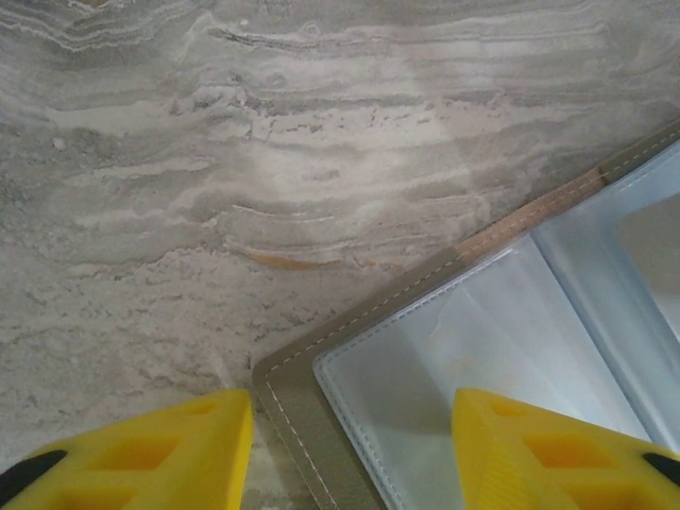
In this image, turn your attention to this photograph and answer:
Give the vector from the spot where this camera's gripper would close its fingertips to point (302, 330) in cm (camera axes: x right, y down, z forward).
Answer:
(-1.2, -1.7, 0.7)

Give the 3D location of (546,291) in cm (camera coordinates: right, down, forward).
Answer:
(5.2, 0.9, 10.8)

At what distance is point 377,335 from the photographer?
0.10m

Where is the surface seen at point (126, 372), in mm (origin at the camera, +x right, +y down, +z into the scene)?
(-50, 27, 95)

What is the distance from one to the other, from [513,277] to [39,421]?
11.7 centimetres

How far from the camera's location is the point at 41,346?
0.09m

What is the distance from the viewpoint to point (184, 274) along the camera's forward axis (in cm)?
9.8

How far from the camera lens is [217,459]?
0.237 ft

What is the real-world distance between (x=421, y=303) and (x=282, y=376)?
3.8 centimetres

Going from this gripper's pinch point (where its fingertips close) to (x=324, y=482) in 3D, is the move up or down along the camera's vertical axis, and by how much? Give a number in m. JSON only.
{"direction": "down", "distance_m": 0.019}

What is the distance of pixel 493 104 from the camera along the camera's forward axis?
11.0 cm

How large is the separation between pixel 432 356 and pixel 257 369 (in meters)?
0.04

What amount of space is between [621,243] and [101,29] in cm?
14.4

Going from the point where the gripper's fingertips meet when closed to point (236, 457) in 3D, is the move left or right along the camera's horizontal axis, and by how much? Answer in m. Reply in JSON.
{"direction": "left", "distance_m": 0.023}

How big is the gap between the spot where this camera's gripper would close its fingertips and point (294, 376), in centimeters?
1.6

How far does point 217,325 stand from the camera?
0.322 feet

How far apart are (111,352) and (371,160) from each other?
0.252 ft

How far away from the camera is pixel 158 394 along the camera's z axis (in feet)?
0.31

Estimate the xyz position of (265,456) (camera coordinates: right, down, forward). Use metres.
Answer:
(-0.019, 0.047, 0.097)

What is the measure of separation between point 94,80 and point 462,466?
0.12 meters

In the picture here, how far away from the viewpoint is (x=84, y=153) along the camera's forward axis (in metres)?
0.10

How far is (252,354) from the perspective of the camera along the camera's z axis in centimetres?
9.8
